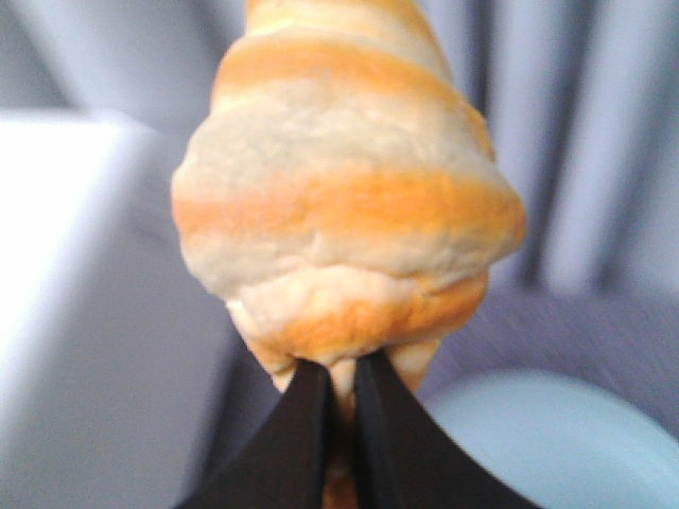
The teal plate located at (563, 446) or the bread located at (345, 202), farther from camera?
The teal plate, it's more distant.

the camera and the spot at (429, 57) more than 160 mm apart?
no

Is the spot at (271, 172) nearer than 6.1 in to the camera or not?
yes

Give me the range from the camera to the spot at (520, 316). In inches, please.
Around 16.5 in.

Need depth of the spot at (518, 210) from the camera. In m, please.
About 0.100 m.

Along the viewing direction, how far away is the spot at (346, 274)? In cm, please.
Its depth is about 9.4 cm.

